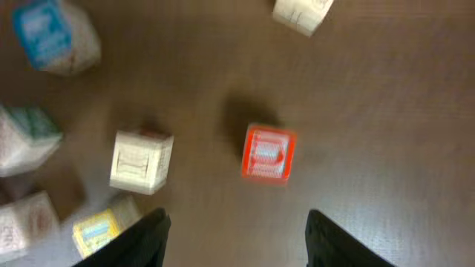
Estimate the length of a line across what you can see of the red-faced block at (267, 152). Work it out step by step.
Physical size ~ 3.1 cm
Edges: (244, 149), (293, 157)
Apparent size = sqrt((293 - 244)**2 + (157 - 149)**2) = 50 px
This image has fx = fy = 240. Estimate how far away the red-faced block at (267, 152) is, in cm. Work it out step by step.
Depth = focal length * physical size / apparent size = 240 * 3.1 / 50 = 14.9 cm
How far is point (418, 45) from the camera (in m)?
0.172
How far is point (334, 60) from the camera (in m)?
0.175
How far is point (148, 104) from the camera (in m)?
0.183
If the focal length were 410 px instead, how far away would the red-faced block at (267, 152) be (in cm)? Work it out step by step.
Depth = focal length * physical size / apparent size = 410 * 3.1 / 50 = 25.4 cm
